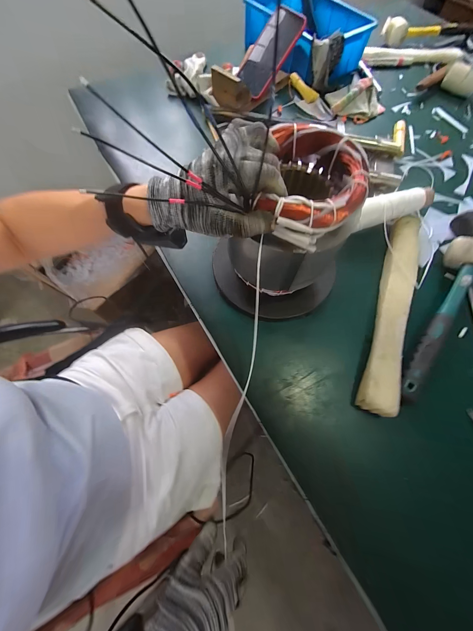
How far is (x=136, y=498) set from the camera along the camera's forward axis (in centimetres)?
35.2

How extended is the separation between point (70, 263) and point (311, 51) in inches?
40.52

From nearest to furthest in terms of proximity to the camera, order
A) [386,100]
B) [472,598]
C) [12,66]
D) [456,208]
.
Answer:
[472,598]
[456,208]
[386,100]
[12,66]

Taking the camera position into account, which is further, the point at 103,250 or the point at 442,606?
the point at 103,250

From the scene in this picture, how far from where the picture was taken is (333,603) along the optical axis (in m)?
0.702

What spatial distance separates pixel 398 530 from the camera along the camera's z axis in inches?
14.67

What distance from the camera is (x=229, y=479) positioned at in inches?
32.40

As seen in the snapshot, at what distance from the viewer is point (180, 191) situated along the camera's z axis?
0.694 ft

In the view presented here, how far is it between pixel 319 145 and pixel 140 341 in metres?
0.461

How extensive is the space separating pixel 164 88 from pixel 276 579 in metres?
1.462

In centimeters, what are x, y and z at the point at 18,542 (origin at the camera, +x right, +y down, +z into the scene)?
(-16.8, 17.5, 17.5)

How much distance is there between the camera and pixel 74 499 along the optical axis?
0.249 metres

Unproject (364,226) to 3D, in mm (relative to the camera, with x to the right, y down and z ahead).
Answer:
(215, -150, 385)

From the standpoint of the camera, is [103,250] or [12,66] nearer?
[103,250]

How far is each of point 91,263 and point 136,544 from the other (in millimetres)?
931

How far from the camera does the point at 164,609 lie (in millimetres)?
237

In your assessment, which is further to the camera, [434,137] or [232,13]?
[232,13]

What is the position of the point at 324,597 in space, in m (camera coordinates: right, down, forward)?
(0.273, 0.870, 0.706)

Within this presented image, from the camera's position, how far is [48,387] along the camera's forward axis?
0.349 meters

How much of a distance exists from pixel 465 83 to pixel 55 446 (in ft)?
3.522

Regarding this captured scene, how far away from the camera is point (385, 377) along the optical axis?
0.288 meters

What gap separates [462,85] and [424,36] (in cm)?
26.0

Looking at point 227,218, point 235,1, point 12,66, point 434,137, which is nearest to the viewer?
point 227,218
